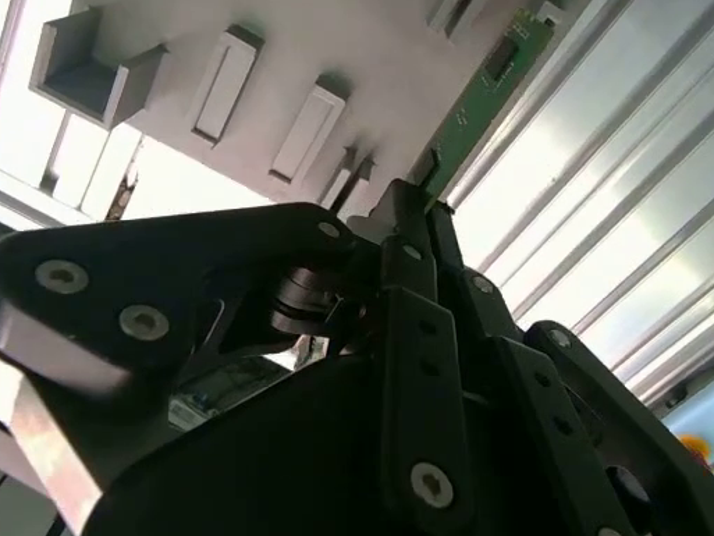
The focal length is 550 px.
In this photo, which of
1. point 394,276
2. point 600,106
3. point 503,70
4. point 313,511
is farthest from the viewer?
point 600,106

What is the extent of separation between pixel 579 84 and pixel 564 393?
21.8 cm

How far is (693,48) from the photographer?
0.824 ft

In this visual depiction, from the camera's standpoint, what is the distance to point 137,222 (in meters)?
0.092

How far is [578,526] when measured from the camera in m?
0.067

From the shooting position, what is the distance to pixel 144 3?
256 mm

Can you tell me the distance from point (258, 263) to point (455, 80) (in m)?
0.196

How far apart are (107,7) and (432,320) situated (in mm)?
246

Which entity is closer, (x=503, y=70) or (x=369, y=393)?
(x=369, y=393)

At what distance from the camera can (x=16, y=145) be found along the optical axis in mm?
313

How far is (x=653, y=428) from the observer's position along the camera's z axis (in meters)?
0.103

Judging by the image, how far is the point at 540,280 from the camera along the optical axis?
33.1 centimetres

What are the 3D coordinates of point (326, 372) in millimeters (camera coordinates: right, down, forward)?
(-5, 16, 87)

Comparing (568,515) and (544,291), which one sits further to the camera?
(544,291)

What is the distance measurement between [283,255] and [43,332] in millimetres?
44

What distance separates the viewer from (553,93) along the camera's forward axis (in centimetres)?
26.9

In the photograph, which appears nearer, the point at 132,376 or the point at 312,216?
the point at 132,376

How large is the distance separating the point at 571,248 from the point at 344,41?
0.173 m

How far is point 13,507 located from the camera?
1.510m

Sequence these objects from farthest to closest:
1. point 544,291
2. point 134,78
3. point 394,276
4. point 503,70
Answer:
point 544,291 → point 134,78 → point 503,70 → point 394,276

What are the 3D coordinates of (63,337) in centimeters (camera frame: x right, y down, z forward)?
(-3.6, 0.9, 6.9)

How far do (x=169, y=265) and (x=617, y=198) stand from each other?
0.274 m

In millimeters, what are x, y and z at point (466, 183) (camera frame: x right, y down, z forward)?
(61, -47, 301)
